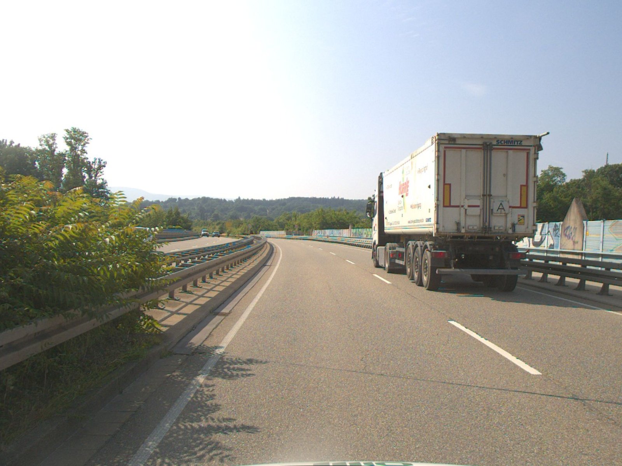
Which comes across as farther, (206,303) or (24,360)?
(206,303)

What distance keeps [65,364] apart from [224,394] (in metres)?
1.56

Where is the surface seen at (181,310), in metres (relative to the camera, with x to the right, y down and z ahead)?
(-2.27, 1.30, 11.12)

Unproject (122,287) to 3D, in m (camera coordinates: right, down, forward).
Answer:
(-1.94, 0.54, 6.55)

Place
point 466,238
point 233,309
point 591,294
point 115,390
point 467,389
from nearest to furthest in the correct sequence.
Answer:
point 115,390 < point 467,389 < point 233,309 < point 591,294 < point 466,238

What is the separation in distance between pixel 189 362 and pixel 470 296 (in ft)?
30.3

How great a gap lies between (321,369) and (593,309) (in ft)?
26.3

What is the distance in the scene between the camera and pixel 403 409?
5.50 metres

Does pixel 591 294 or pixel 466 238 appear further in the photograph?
pixel 466 238

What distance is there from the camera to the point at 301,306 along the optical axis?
12.8 metres

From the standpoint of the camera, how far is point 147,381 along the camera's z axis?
21.4 ft

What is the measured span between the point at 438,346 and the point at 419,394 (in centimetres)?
252

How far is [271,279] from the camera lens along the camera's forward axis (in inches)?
767

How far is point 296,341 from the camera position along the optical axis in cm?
875

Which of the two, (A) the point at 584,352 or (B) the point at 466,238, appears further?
(B) the point at 466,238

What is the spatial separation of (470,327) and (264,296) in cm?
575

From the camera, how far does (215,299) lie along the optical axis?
13132 mm

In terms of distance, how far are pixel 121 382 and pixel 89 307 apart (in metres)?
0.75

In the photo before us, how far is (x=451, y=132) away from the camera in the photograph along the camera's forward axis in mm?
14444

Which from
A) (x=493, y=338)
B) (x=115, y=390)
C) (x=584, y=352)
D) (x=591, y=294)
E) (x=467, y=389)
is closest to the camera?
(x=115, y=390)

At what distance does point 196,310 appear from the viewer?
36.5ft

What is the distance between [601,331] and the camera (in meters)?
9.94

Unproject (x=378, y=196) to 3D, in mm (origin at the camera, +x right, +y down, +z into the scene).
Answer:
(2957, -1526, 27497)
